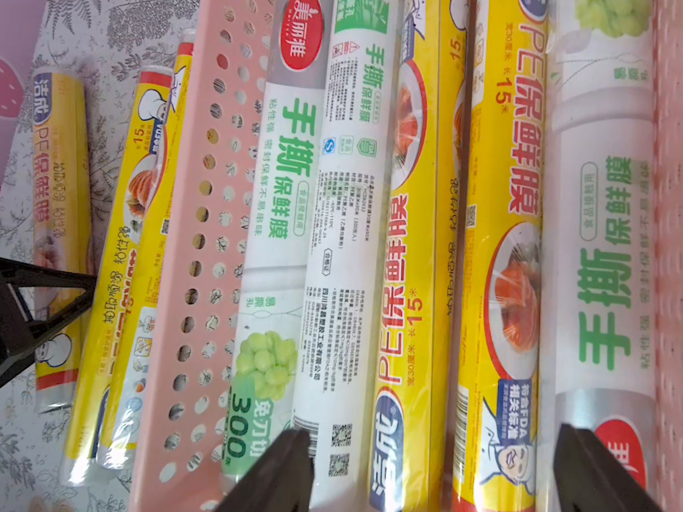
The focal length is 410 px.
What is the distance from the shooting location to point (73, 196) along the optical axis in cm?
44.2

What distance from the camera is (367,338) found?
0.219 m

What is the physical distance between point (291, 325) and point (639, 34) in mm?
223

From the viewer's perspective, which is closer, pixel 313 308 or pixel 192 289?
pixel 313 308

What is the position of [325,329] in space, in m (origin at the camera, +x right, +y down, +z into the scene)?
(-0.006, 0.036, 0.228)

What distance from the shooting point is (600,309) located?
0.147m

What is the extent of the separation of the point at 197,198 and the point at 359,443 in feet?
0.508

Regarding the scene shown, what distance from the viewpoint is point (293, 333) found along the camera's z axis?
0.250 m

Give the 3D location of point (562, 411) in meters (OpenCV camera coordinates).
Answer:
(0.090, 0.060, 0.156)

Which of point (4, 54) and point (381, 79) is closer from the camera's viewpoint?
point (381, 79)

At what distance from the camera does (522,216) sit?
176 millimetres

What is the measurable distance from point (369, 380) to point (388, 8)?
0.197m

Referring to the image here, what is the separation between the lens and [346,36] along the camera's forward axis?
0.775 feet

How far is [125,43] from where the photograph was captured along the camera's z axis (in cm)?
46.3

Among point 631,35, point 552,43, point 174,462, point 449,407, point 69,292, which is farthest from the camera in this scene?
point 69,292

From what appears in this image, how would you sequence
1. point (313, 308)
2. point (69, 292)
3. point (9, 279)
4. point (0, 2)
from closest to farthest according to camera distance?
point (313, 308)
point (9, 279)
point (69, 292)
point (0, 2)

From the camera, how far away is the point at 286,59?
0.860 ft

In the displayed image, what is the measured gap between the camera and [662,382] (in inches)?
5.34

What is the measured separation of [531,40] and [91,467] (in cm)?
40.6

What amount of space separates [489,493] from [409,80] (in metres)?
0.195

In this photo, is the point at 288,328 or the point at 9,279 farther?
the point at 9,279

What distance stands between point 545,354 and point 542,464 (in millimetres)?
44

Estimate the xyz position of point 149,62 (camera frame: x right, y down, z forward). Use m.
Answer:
(-0.180, -0.178, 0.436)
